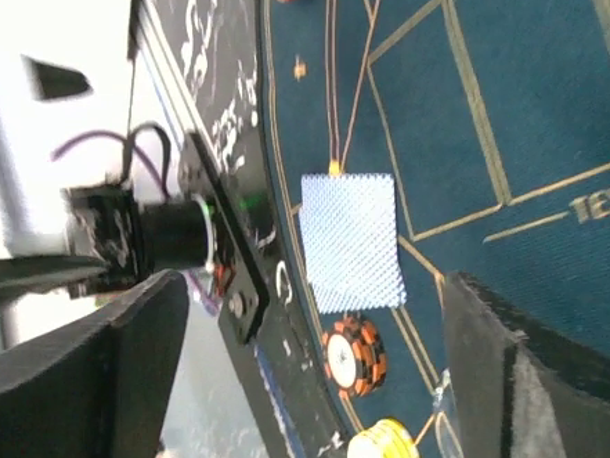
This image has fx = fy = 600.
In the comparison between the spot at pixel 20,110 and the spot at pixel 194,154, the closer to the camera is the spot at pixel 20,110.
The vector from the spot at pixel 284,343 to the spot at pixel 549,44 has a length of 0.304 m.
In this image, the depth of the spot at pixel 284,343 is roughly 0.441 m.
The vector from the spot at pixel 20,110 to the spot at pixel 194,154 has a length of 0.382 m.
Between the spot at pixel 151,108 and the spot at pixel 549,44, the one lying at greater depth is the spot at pixel 151,108.
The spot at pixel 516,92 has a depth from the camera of 0.205 m.
